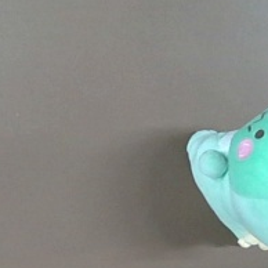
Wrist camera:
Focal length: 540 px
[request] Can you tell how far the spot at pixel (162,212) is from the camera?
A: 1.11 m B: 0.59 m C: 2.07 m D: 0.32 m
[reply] B
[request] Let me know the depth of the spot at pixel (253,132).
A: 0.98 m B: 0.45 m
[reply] B
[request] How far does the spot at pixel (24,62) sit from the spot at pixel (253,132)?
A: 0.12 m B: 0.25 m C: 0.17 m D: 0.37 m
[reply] B
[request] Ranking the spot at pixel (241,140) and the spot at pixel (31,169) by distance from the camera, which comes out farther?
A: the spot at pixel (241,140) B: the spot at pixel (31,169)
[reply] B
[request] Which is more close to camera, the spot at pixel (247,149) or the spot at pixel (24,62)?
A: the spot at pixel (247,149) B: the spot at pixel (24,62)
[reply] A
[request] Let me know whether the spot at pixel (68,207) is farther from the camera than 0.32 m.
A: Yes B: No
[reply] A
